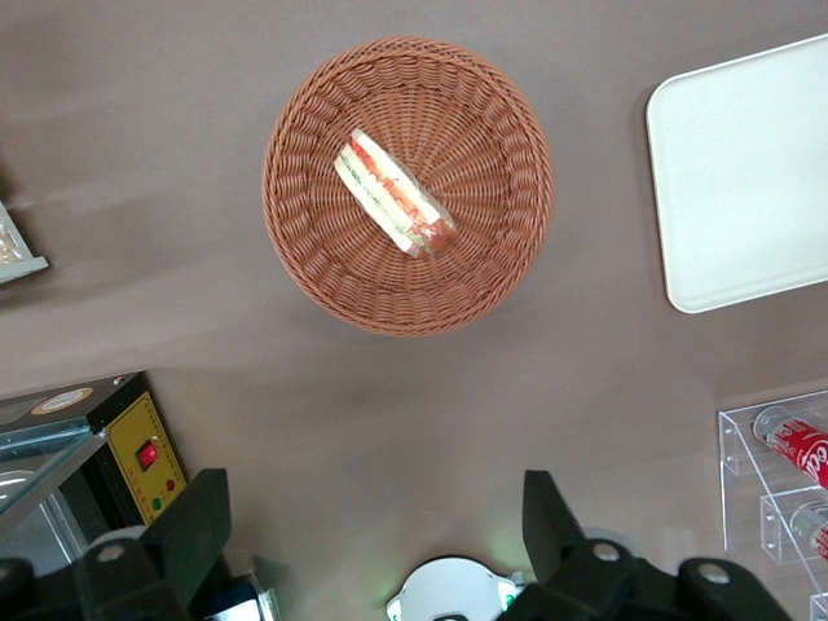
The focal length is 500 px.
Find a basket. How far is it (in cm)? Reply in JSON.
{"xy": [325, 277], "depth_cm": 54.8}
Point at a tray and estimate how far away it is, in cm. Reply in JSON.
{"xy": [744, 181], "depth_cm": 55.4}
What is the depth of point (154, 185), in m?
0.550
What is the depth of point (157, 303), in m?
0.591
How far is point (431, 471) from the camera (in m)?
0.666
